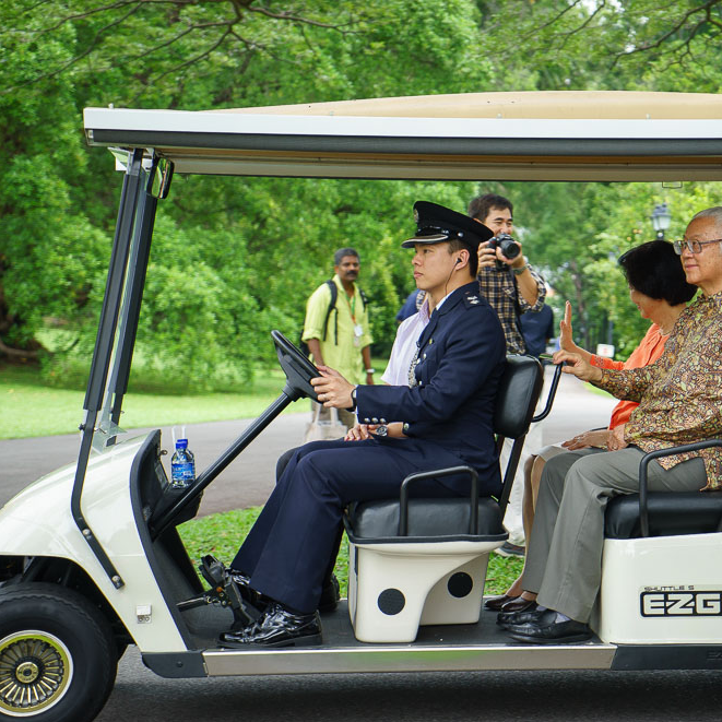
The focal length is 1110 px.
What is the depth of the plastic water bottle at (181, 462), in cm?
393.8
